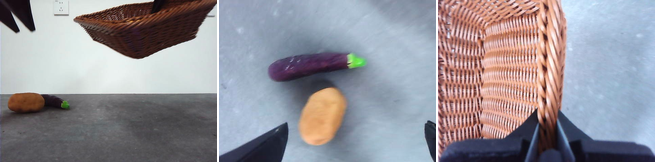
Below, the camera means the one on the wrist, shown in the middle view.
Question: Could you tell me how far to the left or right the potato at pixel <322, 116> is from the fingers? Use centimeters. Reply in plain English.
Answer: Relative to the jaws, the side-to-side position of the potato at pixel <322, 116> is 5.0 centimetres left.

Question: If the gripper moves 36 centimetres in the direction it points, is it still short of the potato at pixel <322, 116>, or not? (Y/N)
Answer: N

